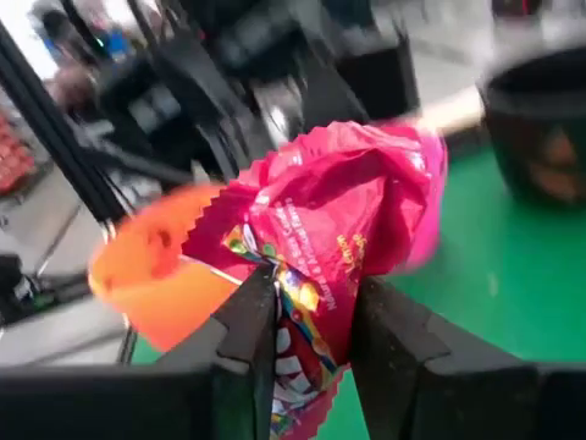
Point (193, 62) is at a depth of 0.21 meters.
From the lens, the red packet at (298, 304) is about 0.09 meters away.
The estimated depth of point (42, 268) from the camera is 2.82 meters.
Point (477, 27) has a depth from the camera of 4.00 meters.
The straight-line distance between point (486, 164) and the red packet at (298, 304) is 0.58 meters.
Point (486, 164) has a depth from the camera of 0.58 meters.
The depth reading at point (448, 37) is 4.04 meters.
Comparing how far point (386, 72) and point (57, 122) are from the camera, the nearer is point (57, 122).
